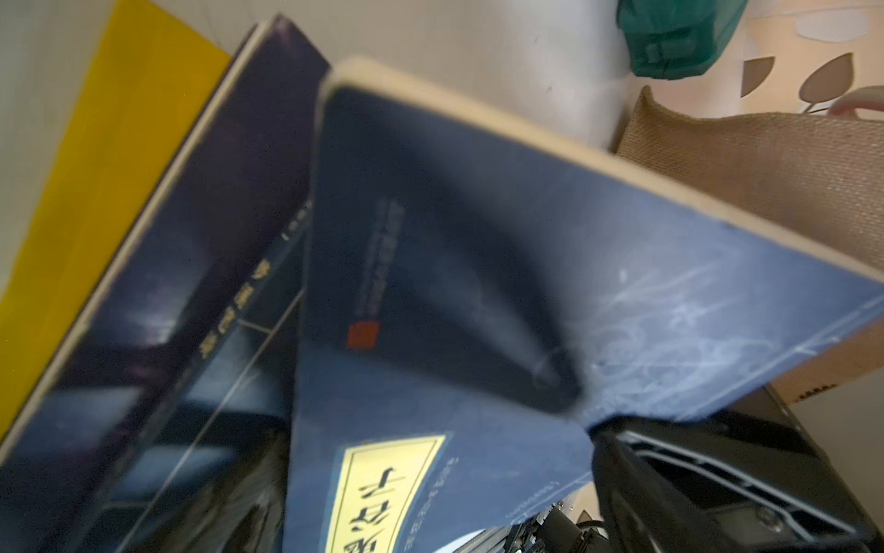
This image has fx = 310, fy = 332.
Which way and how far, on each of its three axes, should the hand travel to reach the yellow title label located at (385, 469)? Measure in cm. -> left 1.8 centimetres, then down 0.8 centimetres, then back 0.1 centimetres
